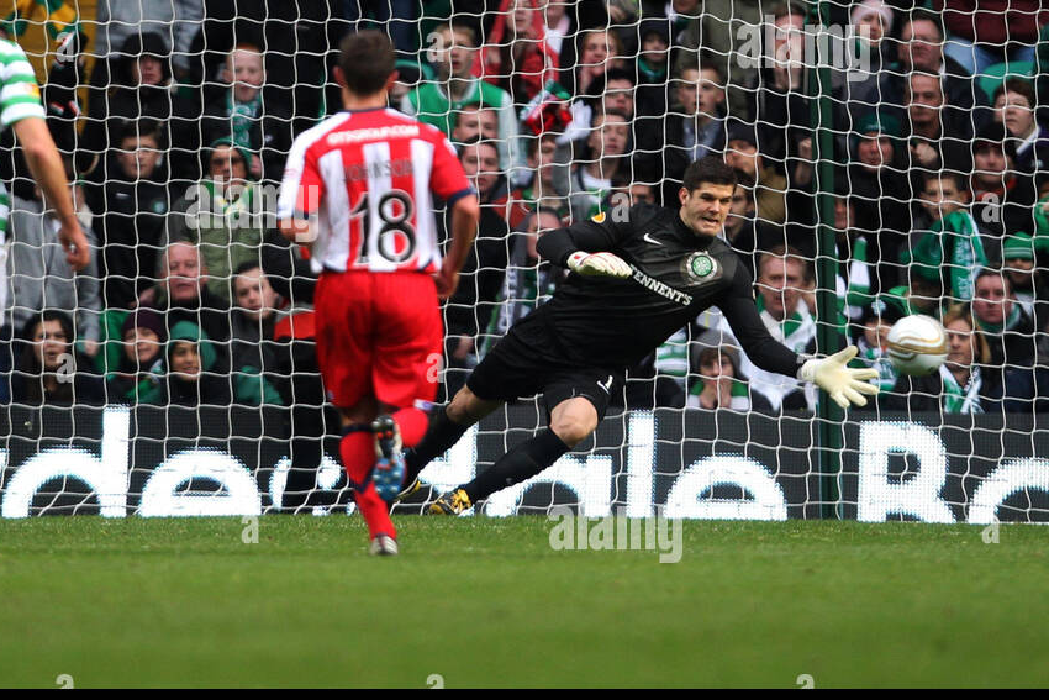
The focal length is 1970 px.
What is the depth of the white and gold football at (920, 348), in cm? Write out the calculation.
Opposite edges: (917, 313), (917, 376)
Actual span ≈ 27.0 cm
Span in the image = 376 − 313 = 63 px
Depth = focal length × actual span / span in the image = 1970 × 27.0 / 63 = 844.3 cm
